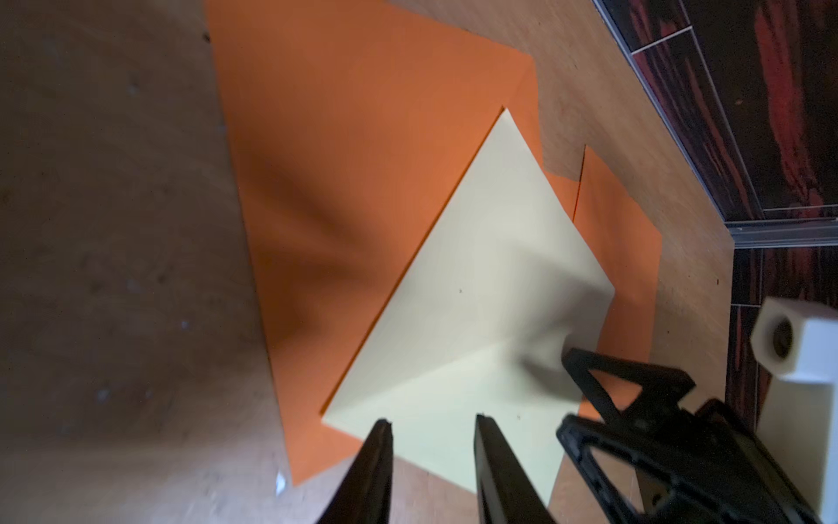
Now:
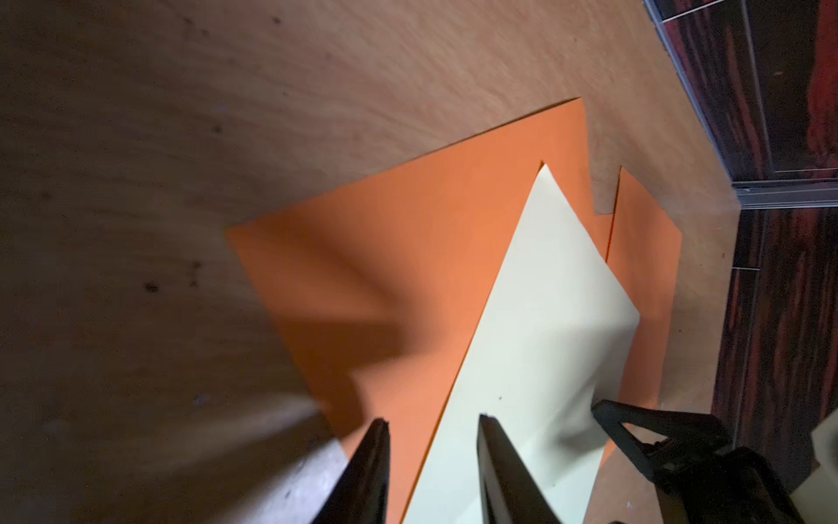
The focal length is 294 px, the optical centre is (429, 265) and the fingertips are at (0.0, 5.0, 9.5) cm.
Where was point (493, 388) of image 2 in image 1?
[454, 279]
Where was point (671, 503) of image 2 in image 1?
[642, 455]
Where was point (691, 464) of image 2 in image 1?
[662, 420]
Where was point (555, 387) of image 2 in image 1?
[518, 307]
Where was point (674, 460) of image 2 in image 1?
[644, 414]
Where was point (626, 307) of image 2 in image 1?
[597, 270]
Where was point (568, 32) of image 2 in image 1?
[533, 16]
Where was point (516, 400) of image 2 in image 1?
[476, 298]
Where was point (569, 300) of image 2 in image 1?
[530, 226]
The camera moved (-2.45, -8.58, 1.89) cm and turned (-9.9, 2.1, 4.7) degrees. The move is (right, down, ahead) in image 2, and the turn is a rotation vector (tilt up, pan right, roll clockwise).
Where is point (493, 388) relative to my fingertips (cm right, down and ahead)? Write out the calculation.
Match in image 1: (454, 279)
Lens distortion: small
With the camera's turn undone = (454, 279) rotated by (9.9, -2.1, -4.7) degrees = (442, 226)
Shift in y = 226 - 388 = -162 px
Pixels from centre = 226 - 265 = -39 px
Depth = (focal length * move down - pixels from centre * move ahead) / shift = (294 * (-8.58) - (-39) * 1.89) / (-162) = (-2522.52 - (-73.71)) / (-162) = -2448.81 / (-162) = 15.1 cm
Right of the camera ~ 3.3 cm
Down from the camera ~ 5.9 cm
From the fingertips = (right, down, depth) - fingertips = (3.3, 5.9, 15.1) - (0.0, 5.0, 9.5) = (3.3, 0.9, 5.6) cm
Is that point where the fingertips would close? no
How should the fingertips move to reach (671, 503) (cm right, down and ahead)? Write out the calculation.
Match in image 1: (642, 455)
Lens distortion: small
With the camera's turn undone = (642, 455) rotated by (9.9, -2.1, -4.7) degrees = (621, 371)
Shift in y = 371 - 503 = -132 px
Pixels from centre = 371 - 265 = 106 px
Depth = (focal length * move down - pixels from centre * move ahead) / shift = (294 * (-8.58) - 106 * 1.89) / (-132) = (-2522.52 - 200.34) / (-132) = -2722.86 / (-132) = 20.6 cm
Right of the camera ~ 17.0 cm
Down from the camera ~ 15.7 cm
From the fingertips = (right, down, depth) - fingertips = (17.0, 15.7, 20.6) - (0.0, 5.0, 9.5) = (17.0, 10.7, 11.1) cm
Is that point where the fingertips would close? no
